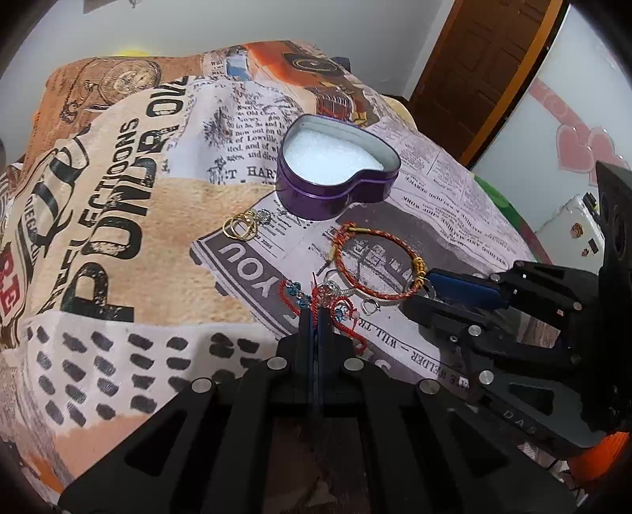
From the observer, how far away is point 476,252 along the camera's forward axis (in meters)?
0.17

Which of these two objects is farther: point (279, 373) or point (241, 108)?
point (241, 108)

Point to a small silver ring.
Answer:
(370, 307)

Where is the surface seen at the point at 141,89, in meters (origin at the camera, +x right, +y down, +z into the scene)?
(-0.309, -0.293, 0.265)

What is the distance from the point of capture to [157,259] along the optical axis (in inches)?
4.42

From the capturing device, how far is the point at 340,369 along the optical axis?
3.07 inches

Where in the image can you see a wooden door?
(486, 71)

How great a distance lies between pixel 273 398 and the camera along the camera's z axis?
0.07 m

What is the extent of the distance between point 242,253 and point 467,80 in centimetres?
200.1

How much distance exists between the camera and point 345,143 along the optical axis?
0.657ft

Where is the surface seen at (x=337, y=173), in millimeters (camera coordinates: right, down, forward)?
(15, -61, 175)

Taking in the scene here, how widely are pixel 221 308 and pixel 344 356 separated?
0.07 m

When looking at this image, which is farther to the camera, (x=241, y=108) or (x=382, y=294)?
(x=241, y=108)

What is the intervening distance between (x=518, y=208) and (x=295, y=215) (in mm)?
1200

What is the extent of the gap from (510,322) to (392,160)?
0.16 metres

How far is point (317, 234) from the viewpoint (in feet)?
0.55

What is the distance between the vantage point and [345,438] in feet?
0.27

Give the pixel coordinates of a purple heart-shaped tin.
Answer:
(338,180)

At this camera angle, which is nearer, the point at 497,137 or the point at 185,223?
the point at 185,223

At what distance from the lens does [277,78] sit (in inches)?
15.61
